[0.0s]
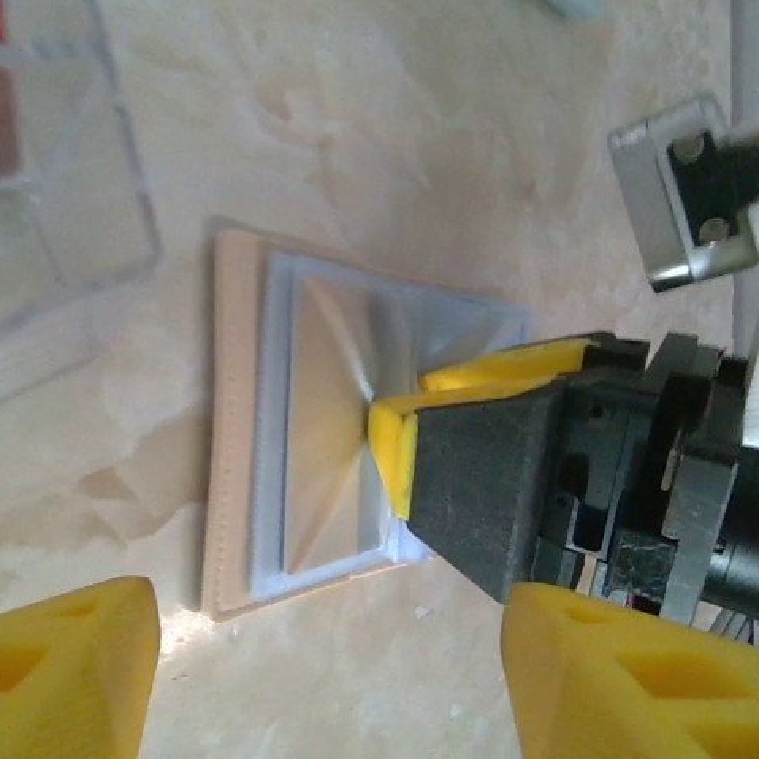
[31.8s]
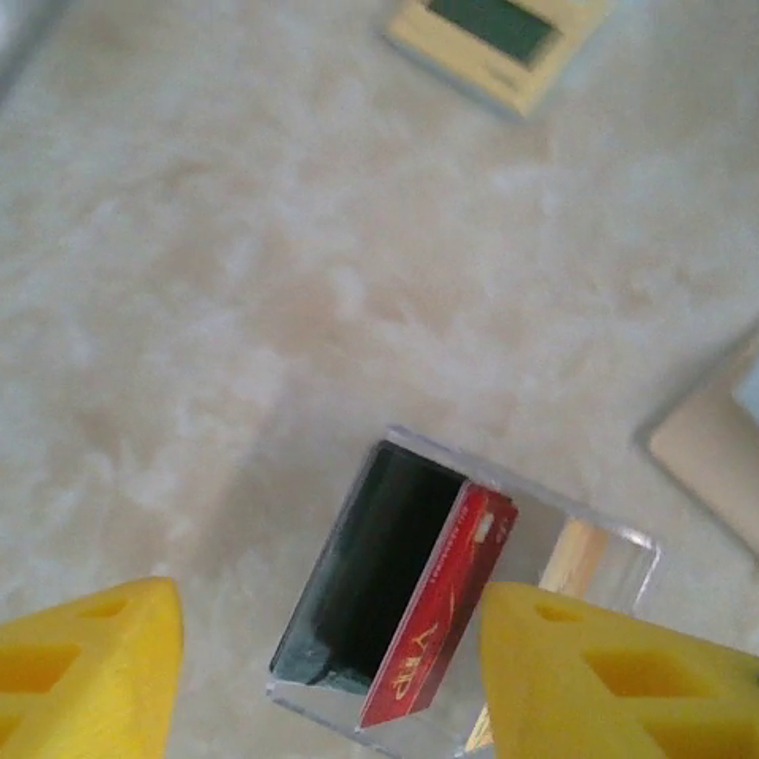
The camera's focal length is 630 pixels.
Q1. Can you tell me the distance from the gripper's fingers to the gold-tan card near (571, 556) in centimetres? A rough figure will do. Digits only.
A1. 14

